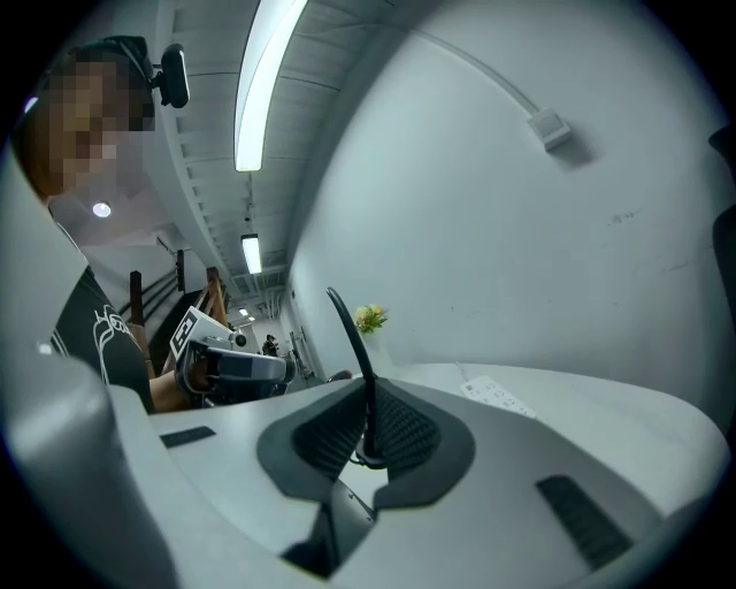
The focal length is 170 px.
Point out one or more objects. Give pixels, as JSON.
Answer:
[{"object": "black cord", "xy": [351, 334]}]

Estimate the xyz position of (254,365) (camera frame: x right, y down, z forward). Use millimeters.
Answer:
(-116, 73, 150)

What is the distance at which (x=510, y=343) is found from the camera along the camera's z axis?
18.23 inches

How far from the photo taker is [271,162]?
1.275 metres

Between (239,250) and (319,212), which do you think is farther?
(239,250)

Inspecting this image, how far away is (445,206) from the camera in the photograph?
550 millimetres

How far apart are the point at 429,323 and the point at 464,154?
662 millimetres

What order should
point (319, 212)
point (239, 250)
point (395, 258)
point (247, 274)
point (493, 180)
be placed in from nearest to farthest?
1. point (493, 180)
2. point (395, 258)
3. point (319, 212)
4. point (239, 250)
5. point (247, 274)

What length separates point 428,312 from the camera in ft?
2.395

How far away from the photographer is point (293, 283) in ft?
9.749

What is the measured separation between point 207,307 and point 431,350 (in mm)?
2638

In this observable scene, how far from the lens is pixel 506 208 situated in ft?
1.293

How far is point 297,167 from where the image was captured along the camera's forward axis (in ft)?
4.777

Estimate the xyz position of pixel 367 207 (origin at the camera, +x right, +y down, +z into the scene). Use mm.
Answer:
(-10, -473, 899)

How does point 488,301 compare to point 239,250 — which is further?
point 239,250

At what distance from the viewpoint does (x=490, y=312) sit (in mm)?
507

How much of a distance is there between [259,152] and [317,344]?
240.7 cm

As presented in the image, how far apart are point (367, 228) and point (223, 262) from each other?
287.3 cm
